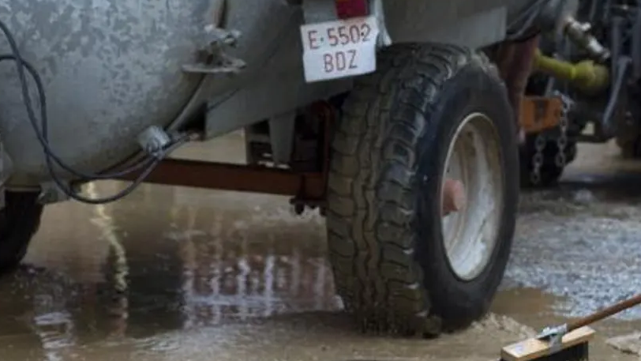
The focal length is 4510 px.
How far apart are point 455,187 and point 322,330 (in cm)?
72

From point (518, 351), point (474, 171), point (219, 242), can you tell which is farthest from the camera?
point (219, 242)

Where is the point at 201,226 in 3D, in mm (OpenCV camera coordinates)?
(-559, 215, 21245)

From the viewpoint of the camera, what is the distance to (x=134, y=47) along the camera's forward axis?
14.7m

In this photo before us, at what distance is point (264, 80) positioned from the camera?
15966 mm

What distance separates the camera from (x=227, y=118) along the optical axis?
15.7 meters

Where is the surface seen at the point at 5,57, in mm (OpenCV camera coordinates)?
(-1029, -402, 14741)

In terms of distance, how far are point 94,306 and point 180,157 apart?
778mm

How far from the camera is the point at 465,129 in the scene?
55.9ft

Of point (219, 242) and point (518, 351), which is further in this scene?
point (219, 242)

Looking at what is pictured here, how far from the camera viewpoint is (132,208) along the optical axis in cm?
2198

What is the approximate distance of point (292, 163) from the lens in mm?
16974

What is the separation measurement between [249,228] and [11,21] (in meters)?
6.63

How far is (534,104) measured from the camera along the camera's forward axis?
2023cm

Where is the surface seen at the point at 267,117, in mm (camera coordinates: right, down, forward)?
(-192, -227, 16222)

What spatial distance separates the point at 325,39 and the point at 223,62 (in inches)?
21.4

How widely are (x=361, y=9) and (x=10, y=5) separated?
1.51 meters

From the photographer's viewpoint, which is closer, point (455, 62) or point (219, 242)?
point (455, 62)

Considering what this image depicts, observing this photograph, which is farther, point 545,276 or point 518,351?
point 545,276

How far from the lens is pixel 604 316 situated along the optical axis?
1507cm

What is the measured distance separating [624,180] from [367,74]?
8511mm

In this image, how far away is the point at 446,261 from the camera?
1630 centimetres

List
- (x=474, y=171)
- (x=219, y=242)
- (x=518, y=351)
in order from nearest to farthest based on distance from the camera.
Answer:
(x=518, y=351) → (x=474, y=171) → (x=219, y=242)
